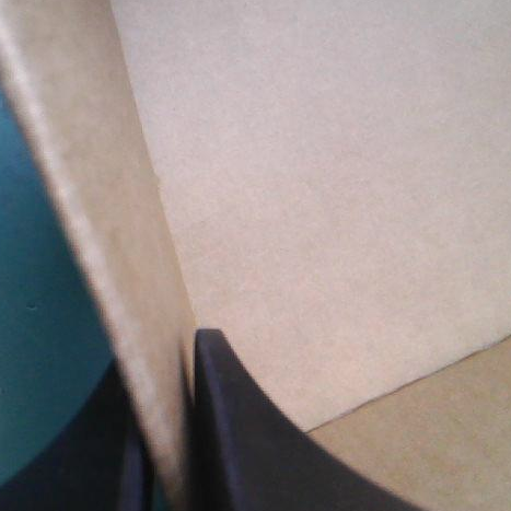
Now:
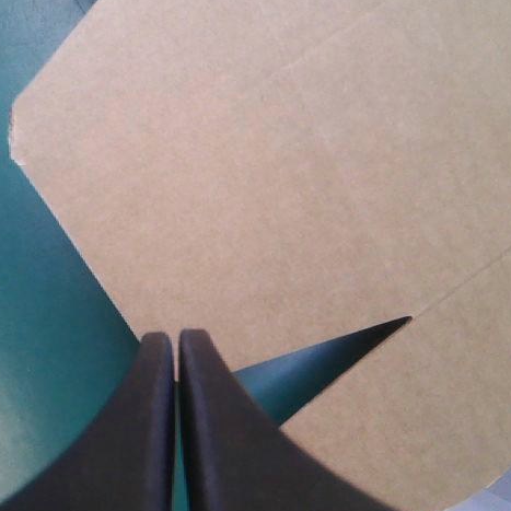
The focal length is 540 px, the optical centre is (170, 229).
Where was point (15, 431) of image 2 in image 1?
out of view
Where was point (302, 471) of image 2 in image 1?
on the gripper
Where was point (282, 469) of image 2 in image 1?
on the gripper
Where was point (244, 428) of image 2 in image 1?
on the gripper
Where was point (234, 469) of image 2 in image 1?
on the gripper
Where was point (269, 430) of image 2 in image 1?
on the gripper
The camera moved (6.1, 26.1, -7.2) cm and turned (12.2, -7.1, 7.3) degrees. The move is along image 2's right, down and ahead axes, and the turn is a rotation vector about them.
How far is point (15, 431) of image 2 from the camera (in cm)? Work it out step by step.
Same point in image 1: out of view, so can't triangulate
Depth ≈ 24.6 cm
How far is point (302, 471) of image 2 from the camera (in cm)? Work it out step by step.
Same point in image 1: it moves with the camera, so can't triangulate
Depth ≈ 6.7 cm
